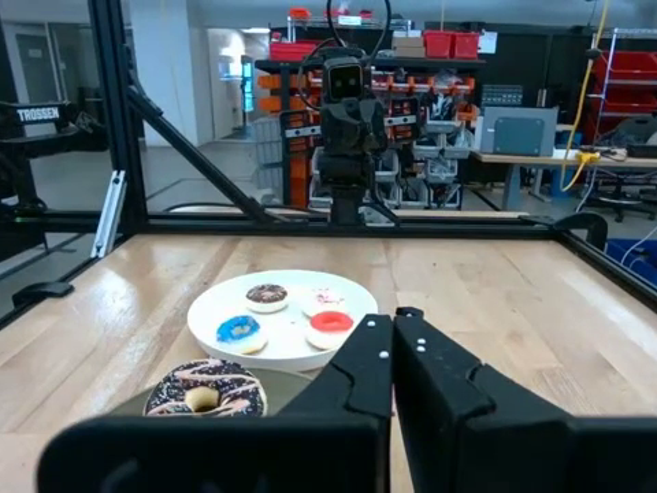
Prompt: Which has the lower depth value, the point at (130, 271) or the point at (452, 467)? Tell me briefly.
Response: Going with the point at (452, 467).

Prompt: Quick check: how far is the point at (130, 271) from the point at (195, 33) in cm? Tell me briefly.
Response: 454.1 cm or so.

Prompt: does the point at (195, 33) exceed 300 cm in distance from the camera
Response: yes

